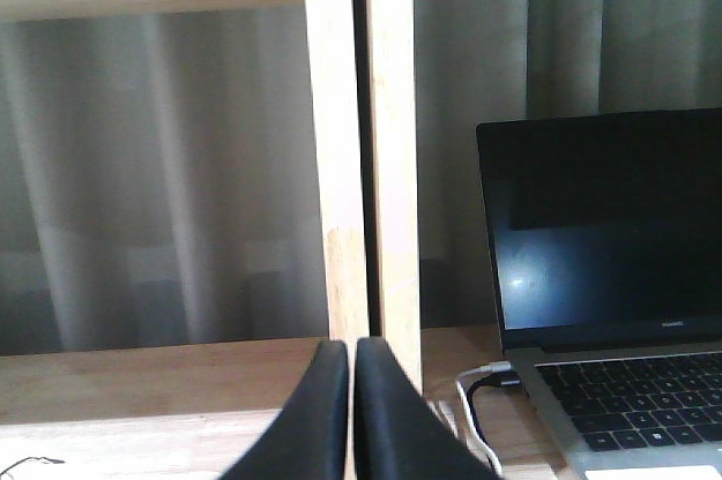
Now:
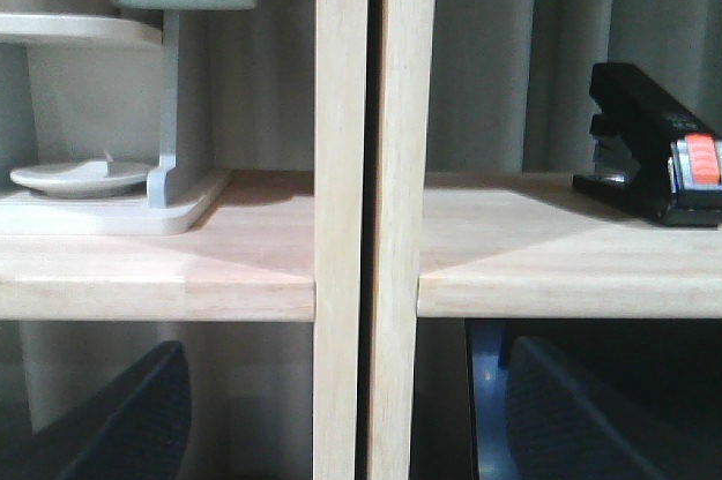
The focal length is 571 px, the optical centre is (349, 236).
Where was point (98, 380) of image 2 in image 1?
[114, 254]
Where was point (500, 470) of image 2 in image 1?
[523, 286]
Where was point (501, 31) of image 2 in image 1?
out of view
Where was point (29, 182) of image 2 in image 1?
out of view
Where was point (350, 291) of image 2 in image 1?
out of view
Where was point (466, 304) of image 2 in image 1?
out of view
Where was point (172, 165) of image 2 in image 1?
out of view
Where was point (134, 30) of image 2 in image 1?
out of view
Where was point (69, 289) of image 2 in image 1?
out of view
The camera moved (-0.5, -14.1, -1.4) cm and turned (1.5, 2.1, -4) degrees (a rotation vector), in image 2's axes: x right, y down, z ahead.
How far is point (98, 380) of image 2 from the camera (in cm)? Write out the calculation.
Match in image 1: (114, 254)
Lens distortion: small
Without the rotation = (114, 254) rotated by (-1.5, -2.1, 4) degrees = (88, 252)
Shift in y = 252 - 380 = -128 px
Pixels from centre = 252 - 236 = 16 px
Depth = (focal length * move down - pixels from centre * move ahead) / shift = (571 * (-14.1) - 16 * (-1.4)) / (-128) = (-8051.1 - (-22.4)) / (-128) = -8028.7 / (-128) = 62.7 cm
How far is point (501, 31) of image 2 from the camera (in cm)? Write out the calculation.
Match in image 1: out of view, so can't triangulate
Depth by eye ≈ 56.2 cm
